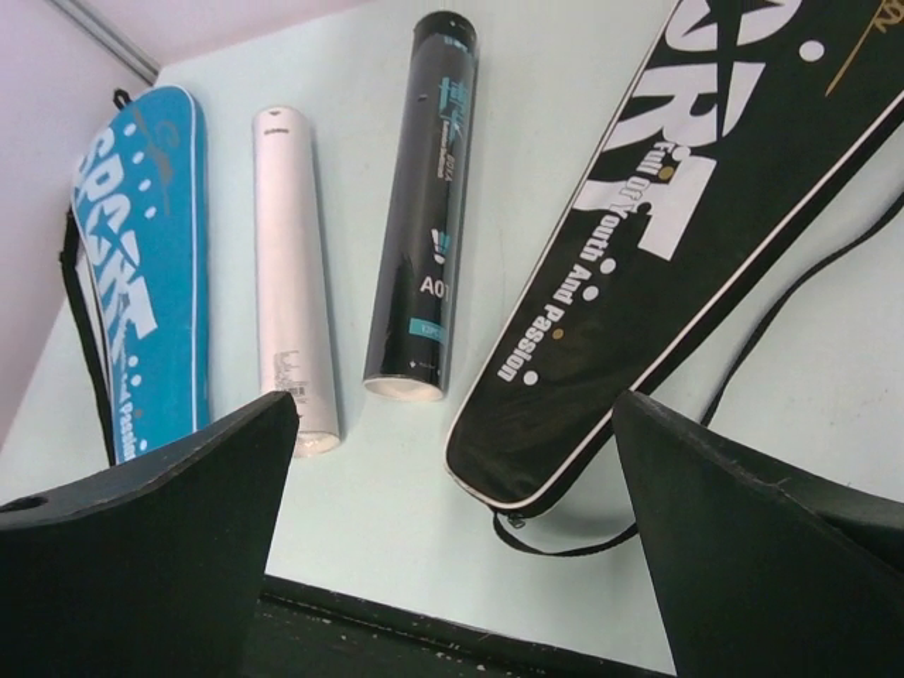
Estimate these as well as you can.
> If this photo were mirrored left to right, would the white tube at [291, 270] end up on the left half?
No
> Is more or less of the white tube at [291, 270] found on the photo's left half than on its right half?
More
